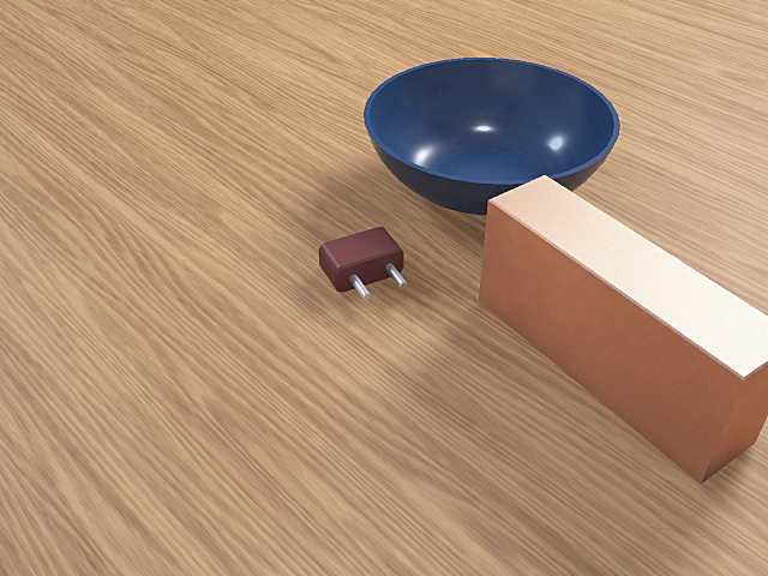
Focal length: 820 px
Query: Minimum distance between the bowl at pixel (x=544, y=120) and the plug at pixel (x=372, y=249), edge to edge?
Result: 0.03 m.
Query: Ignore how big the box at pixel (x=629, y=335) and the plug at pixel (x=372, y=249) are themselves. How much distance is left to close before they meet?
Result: 0.03 m.
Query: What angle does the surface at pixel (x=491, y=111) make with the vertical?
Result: 43 degrees.
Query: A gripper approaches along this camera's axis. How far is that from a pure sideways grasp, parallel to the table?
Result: 41 degrees.
